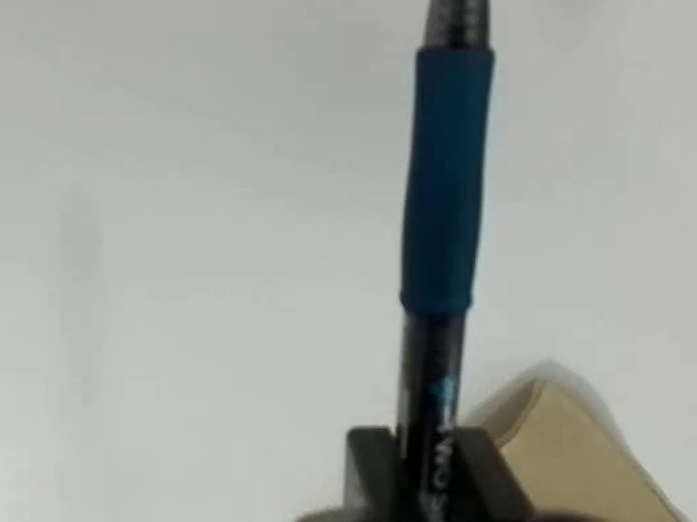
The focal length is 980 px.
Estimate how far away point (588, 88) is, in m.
0.266
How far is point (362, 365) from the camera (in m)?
0.294
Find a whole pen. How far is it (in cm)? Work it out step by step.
Location: (453, 60)
Opposite edges: (404, 231), (477, 237)
Size in pixels = √((477 - 404)² + (237 - 231)²) = 73 px
Physical size ≈ 1.1 cm
Distance from the camera = focal length · physical size / size in pixels = 980 · 1.1 / 73 = 14.8 cm
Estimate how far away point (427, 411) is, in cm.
15.1
